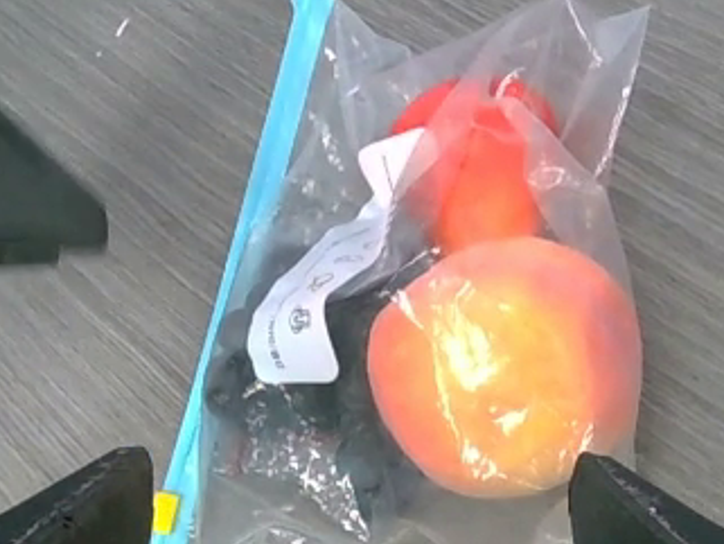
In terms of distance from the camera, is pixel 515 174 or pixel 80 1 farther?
pixel 80 1

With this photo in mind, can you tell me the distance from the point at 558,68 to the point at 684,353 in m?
0.109

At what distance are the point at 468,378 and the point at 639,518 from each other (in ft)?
0.411

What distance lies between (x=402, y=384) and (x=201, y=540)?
117mm

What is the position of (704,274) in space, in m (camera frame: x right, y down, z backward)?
(0.119, 0.001, -0.307)

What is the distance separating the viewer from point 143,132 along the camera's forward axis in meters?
0.416

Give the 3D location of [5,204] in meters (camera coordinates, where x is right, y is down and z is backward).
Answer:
(-0.081, -0.015, -0.205)

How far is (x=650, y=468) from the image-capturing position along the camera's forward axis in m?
0.284

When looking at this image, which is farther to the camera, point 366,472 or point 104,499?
point 366,472

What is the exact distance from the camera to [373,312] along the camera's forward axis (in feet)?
0.861

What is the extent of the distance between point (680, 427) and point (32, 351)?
26.6 cm

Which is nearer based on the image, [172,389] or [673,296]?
[673,296]

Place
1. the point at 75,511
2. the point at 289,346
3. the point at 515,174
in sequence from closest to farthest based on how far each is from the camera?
the point at 75,511 → the point at 289,346 → the point at 515,174

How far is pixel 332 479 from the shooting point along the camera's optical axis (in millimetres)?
286

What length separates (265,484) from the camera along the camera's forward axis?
0.988ft

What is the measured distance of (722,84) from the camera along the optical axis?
0.337 m

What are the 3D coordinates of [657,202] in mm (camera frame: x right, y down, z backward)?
(108, -25, -324)

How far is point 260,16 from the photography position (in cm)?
42.4

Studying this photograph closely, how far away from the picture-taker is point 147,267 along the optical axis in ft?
1.254

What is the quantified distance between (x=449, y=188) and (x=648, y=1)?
5.52 inches

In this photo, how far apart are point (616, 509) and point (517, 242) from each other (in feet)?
0.487

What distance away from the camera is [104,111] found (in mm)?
430

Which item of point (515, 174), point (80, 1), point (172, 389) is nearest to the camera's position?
point (515, 174)
